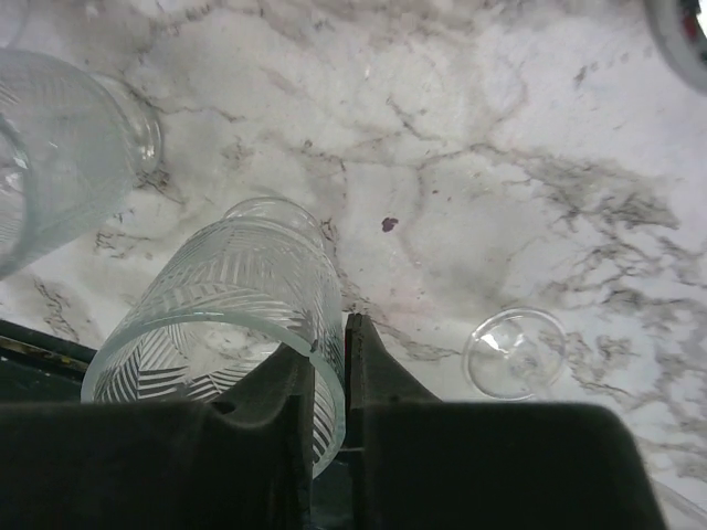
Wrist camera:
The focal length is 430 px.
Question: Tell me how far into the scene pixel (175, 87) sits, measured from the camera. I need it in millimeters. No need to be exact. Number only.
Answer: 206

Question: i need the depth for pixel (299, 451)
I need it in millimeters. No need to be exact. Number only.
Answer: 80

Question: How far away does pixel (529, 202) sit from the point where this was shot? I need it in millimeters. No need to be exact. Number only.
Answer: 240

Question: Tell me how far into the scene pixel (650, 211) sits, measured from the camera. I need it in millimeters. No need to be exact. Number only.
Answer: 247

